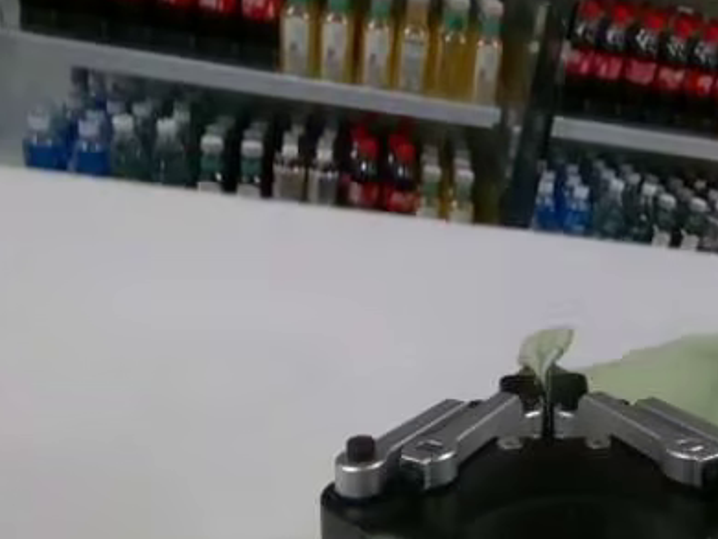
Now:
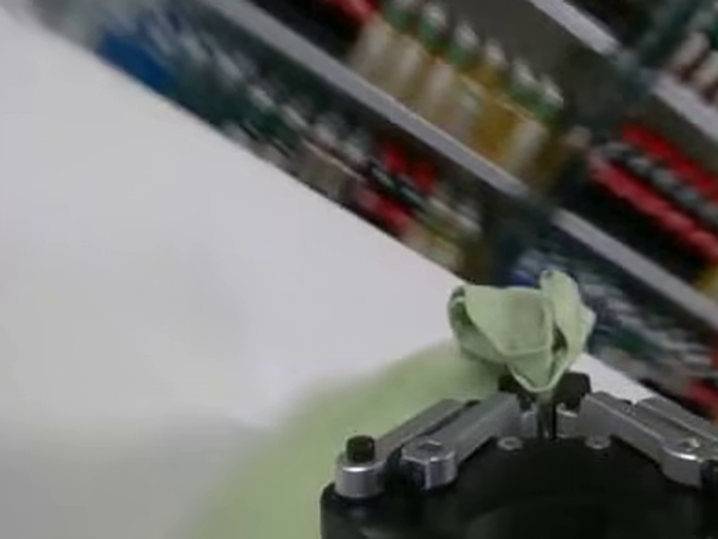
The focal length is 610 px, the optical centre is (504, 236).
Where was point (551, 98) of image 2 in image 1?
[493, 9]
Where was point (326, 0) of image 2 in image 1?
[224, 13]
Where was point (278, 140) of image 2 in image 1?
[247, 176]
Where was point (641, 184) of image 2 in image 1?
[624, 57]
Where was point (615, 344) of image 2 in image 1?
[661, 228]
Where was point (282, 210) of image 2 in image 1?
[237, 239]
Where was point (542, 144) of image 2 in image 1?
[500, 60]
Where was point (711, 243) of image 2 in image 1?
out of view
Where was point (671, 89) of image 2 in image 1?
out of view
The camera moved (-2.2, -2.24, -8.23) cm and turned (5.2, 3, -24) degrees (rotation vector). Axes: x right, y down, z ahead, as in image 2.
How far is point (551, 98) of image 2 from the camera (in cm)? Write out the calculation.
Match in image 1: (493, 9)
Lens distortion: small
Corrected for the turn = (493, 9) rotated by (-5.2, -3, 24) degrees = (542, 77)
Parallax in y = 77 - 98 = -21 px
Pixels from centre = 77 - 236 = -159 px
Depth = (focal length * move down - pixels from centre * move ahead) / parallax = (610 * (-2.24) - (-159) * (-8.23)) / (-21) = (-1366.4 - 1308.57) / (-21) = -2674.97 / (-21) = 127.4 cm
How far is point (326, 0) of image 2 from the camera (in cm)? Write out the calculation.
Match in image 1: (224, 13)
Lens distortion: small
Corrected for the turn = (224, 13) rotated by (-5.2, -3, 24) degrees = (299, -30)
Parallax in y = -30 - 0 = -30 px
Pixels from centre = -30 - 236 = -266 px
Depth = (focal length * move down - pixels from centre * move ahead) / parallax = (610 * (-2.24) - (-266) * (-8.23)) / (-30) = (-1366.4 - 2189.18) / (-30) = -3555.58 / (-30) = 118.5 cm
